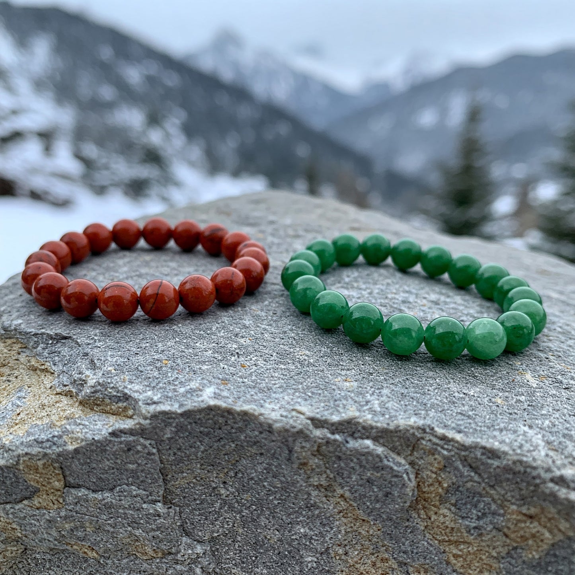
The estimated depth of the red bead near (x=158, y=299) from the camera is 178 mm.
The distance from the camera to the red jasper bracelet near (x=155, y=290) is 178 mm.
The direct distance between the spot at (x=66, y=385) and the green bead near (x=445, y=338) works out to 88 mm.
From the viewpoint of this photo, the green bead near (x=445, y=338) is 165 mm away.
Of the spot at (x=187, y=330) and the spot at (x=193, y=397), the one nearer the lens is the spot at (x=193, y=397).
